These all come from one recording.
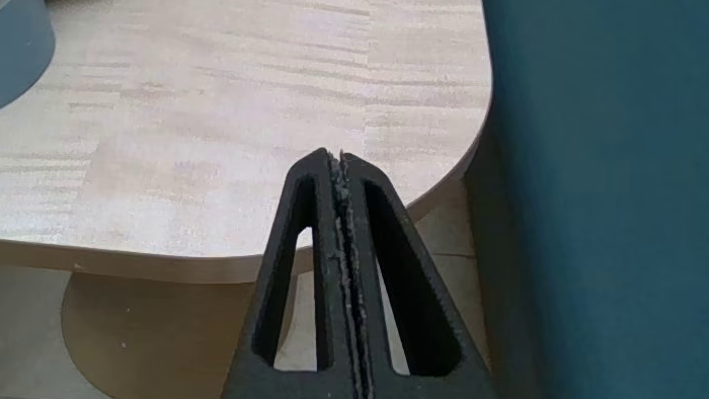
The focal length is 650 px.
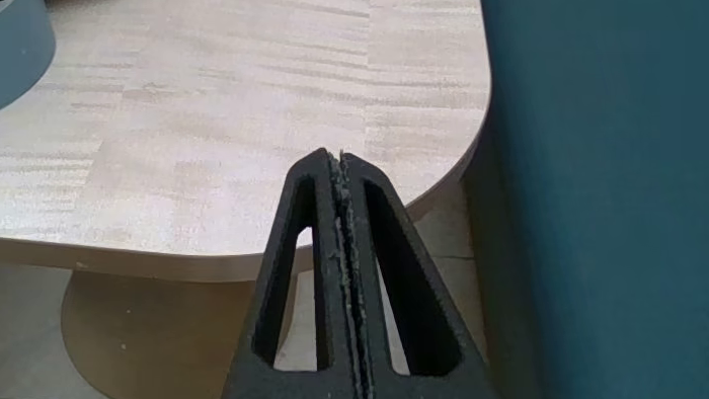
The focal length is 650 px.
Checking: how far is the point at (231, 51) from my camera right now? 37 cm.
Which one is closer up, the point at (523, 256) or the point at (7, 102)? The point at (7, 102).
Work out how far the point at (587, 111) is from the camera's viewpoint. 84 cm.
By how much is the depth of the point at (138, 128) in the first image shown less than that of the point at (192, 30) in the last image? 6 cm.
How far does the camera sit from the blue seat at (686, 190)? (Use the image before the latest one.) 76 cm.
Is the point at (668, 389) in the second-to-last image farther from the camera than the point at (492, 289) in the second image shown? No.
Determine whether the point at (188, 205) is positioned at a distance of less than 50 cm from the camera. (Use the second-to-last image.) Yes.
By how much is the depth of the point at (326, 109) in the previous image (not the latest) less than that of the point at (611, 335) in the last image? 31 cm.
